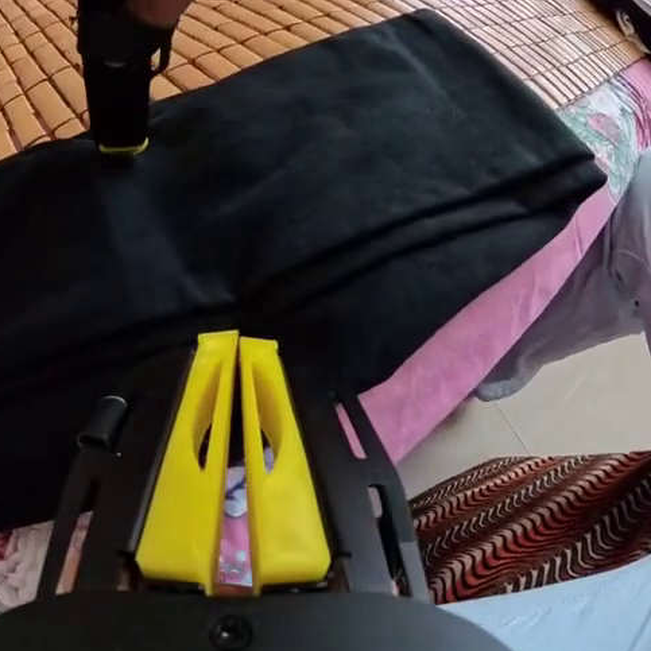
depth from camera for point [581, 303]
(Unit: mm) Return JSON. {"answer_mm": 529}
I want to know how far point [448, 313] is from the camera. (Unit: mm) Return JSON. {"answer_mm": 222}
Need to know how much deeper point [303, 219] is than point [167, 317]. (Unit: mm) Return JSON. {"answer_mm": 38}
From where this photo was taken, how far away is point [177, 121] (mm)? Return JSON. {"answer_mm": 226}
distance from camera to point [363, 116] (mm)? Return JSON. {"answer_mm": 246}
